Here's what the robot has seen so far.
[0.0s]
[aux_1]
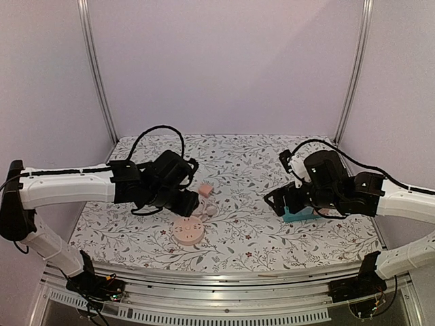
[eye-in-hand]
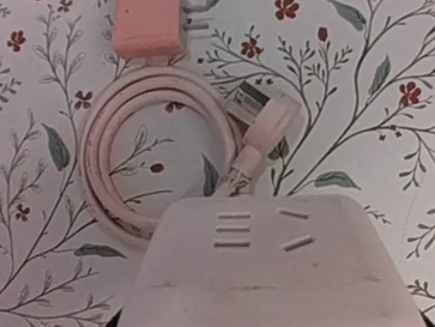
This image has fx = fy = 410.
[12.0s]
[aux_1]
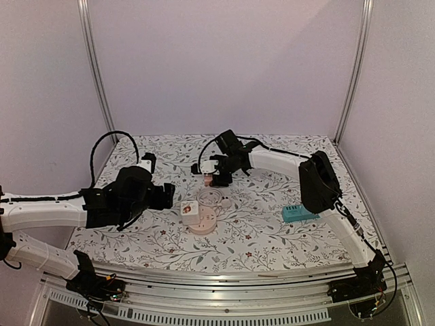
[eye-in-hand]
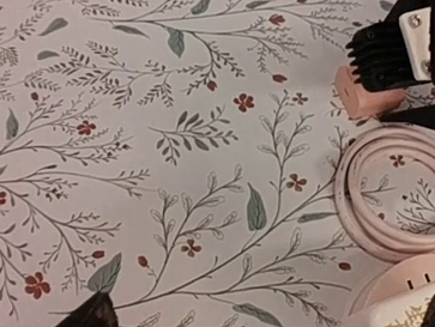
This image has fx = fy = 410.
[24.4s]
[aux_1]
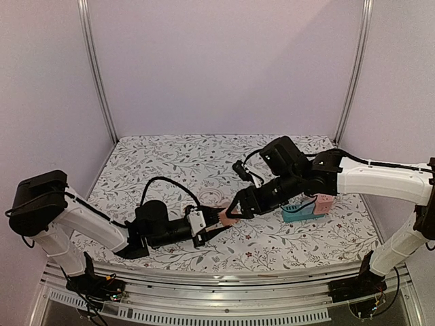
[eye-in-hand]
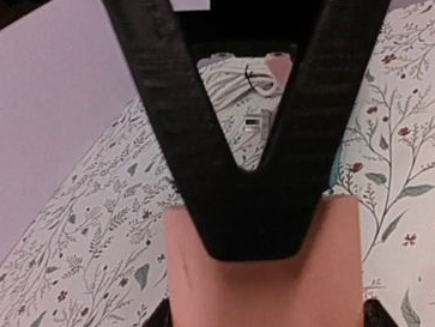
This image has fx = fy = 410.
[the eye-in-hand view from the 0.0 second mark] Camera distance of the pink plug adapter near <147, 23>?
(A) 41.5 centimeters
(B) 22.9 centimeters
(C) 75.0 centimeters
B
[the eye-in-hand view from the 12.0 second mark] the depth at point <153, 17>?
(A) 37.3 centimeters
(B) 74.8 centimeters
A
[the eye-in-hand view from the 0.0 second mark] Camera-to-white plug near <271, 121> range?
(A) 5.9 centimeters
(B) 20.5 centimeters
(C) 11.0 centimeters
B
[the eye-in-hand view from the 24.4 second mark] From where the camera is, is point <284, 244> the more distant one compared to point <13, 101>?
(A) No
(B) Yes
A
